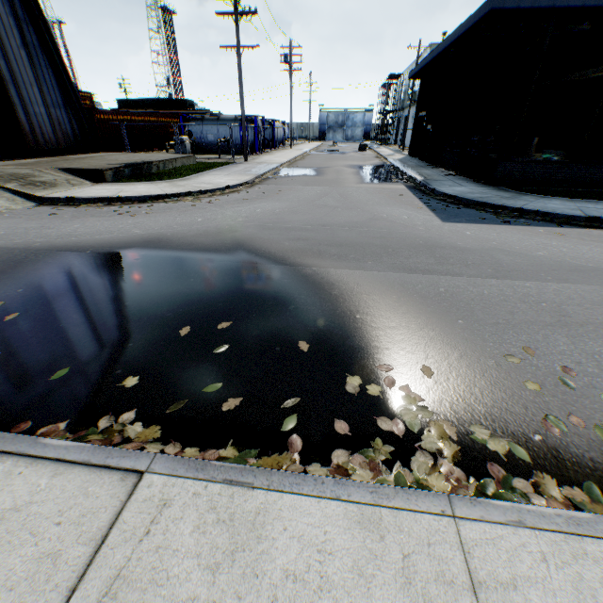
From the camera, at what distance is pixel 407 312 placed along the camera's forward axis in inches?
159

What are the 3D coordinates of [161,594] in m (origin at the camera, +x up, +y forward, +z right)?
(-1.38, 1.41, -0.66)

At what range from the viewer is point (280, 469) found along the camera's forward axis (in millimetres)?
2146

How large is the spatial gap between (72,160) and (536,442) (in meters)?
19.3

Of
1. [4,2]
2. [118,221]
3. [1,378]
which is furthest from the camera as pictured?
[4,2]

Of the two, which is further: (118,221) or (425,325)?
(118,221)

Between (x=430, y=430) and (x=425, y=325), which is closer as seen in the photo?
(x=430, y=430)

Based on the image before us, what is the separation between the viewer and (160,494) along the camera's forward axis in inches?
71.0

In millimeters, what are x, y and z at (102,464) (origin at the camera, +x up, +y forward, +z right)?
(-1057, 1960, -1295)

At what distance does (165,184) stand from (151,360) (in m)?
10.8

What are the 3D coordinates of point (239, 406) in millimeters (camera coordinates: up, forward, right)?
(-917, 2633, -539)

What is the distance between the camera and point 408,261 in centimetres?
564

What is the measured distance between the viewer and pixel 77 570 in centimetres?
149

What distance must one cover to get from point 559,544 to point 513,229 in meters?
7.87

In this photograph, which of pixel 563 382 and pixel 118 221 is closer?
pixel 563 382

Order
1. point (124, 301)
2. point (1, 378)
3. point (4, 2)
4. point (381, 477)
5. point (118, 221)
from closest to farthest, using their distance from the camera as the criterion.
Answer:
point (381, 477), point (1, 378), point (124, 301), point (118, 221), point (4, 2)

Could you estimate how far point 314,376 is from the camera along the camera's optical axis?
2.97 metres

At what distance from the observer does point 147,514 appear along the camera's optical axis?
171 cm

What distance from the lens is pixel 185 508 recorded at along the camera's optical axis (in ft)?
5.70

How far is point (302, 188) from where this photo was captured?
12500 millimetres

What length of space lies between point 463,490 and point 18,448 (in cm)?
301

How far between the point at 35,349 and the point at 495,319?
5.45 m

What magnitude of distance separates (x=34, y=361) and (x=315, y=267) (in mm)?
3936
